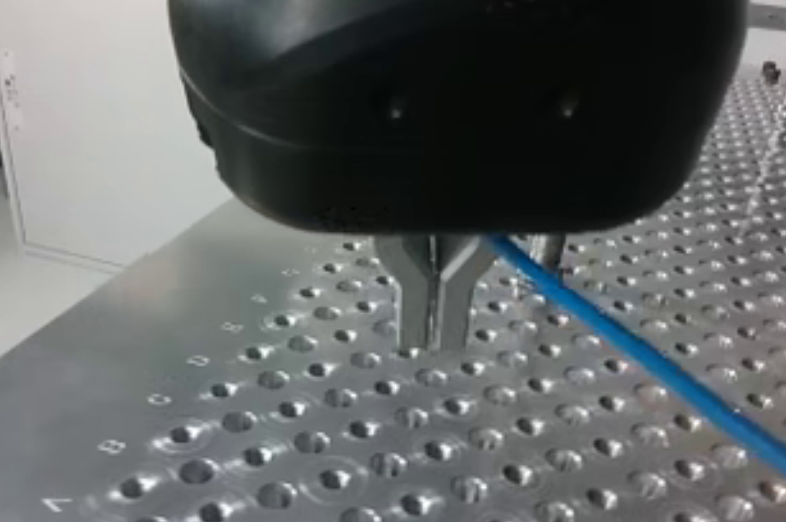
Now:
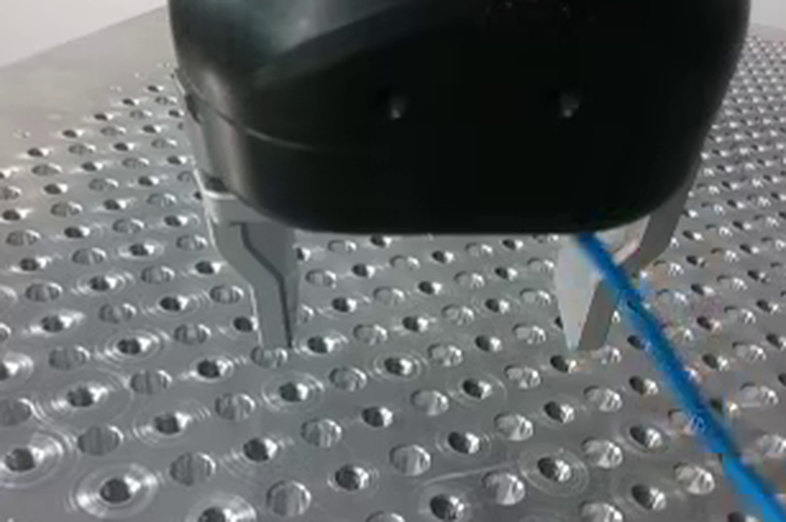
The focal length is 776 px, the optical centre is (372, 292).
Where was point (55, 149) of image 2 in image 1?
[322, 287]
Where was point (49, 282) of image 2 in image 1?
[386, 450]
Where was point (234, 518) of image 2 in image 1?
out of view
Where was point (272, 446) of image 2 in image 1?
out of view
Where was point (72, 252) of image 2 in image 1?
[392, 411]
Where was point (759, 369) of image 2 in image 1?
out of view
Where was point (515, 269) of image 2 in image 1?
out of view
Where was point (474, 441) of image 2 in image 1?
out of view
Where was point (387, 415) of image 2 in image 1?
out of view
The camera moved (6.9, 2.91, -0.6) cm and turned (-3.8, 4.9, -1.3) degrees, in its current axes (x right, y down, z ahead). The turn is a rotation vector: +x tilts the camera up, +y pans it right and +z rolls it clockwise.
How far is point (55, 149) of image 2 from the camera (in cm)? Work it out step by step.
In image 1: (322, 287)
Lens distortion: small
Without the rotation = (322, 287) rotated by (3.8, -4.9, 1.3) degrees = (255, 233)
Shift in x = 255 − 55 = 200 px
Pixels from centre = 255 − 372 = -117 px
Depth = (focal length × move right − pixels from centre × move ahead) / shift = (776 × 6.9 − (-117) × (-0.6)) / 200 = (5354.4 − 70.2) / 200 = 5284.2 / 200 = 26.4 cm
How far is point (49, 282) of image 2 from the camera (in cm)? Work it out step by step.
In image 1: (386, 450)
Lens distortion: small
Without the rotation = (386, 450) rotated by (3.8, -4.9, 1.3) degrees = (317, 397)
Shift in x = 317 − 49 = 268 px
Pixels from centre = 317 − 372 = -55 px
Depth = (focal length × move right − pixels from centre × move ahead) / shift = (776 × 6.9 − (-55) × (-0.6)) / 268 = (5354.4 − 33) / 268 = 5321.4 / 268 = 19.9 cm
